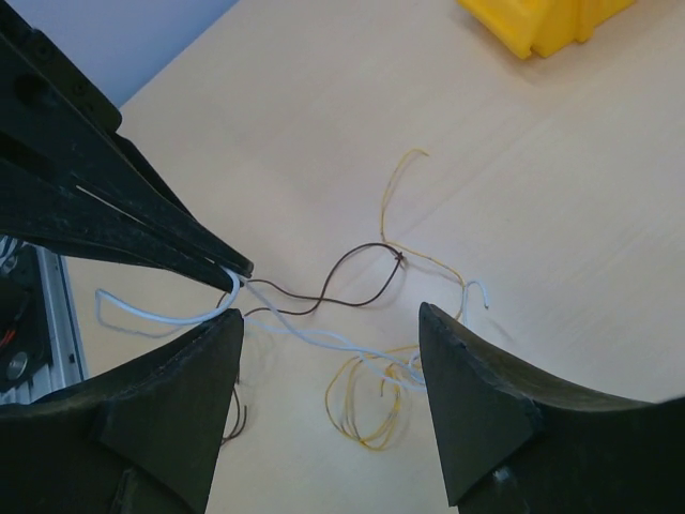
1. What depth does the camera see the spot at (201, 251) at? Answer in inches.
5.5 in from the camera.
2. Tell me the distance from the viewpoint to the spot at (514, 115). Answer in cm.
Close to 34.1 cm.
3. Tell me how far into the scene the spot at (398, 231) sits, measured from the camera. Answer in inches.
Its depth is about 13.4 in.
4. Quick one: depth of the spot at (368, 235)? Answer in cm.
I'd estimate 35.1 cm.
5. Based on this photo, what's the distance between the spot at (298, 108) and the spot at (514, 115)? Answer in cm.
My estimate is 22.6 cm.
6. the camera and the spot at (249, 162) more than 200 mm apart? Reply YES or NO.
YES
